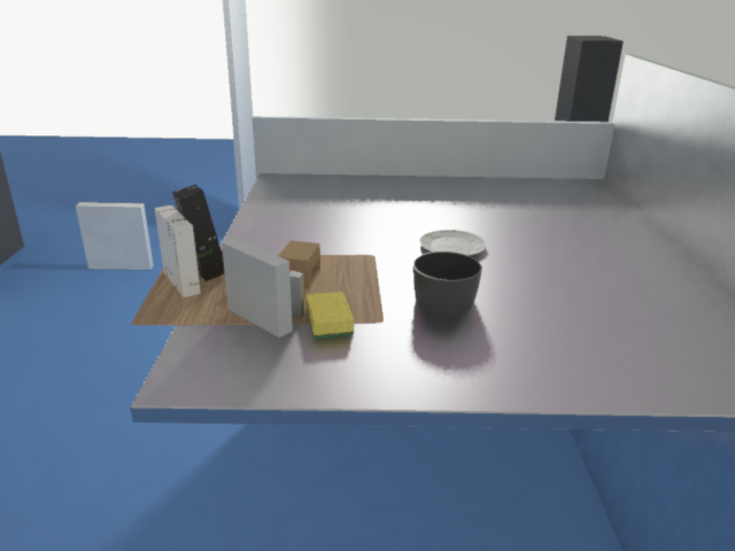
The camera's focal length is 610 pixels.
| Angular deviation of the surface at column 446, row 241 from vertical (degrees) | 88 |
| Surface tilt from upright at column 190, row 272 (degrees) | 0 |
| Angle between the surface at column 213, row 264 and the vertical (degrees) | 0 |
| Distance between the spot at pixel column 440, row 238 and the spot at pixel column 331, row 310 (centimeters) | 44.7 |
